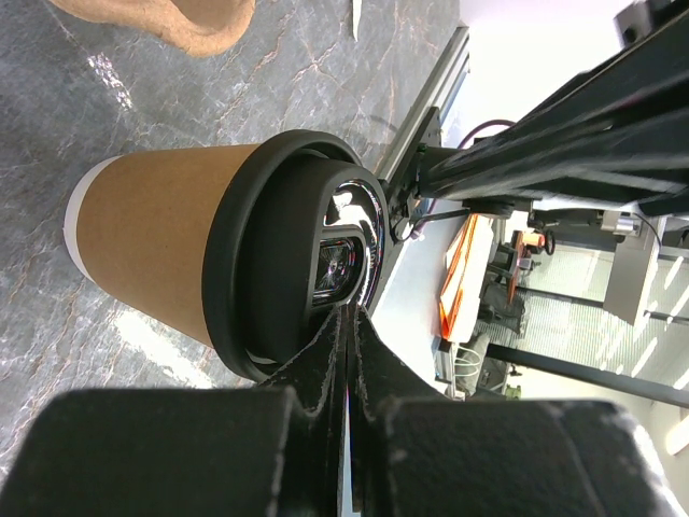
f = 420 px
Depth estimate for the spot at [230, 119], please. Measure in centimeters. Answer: about 23.4 centimeters
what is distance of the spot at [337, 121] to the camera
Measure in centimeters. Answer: about 34.2 centimeters
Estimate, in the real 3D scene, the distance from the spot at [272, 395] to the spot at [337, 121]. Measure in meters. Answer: about 0.331 meters
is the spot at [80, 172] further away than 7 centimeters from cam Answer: yes
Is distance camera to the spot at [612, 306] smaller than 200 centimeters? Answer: yes
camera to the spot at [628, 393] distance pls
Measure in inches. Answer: about 147.3 inches
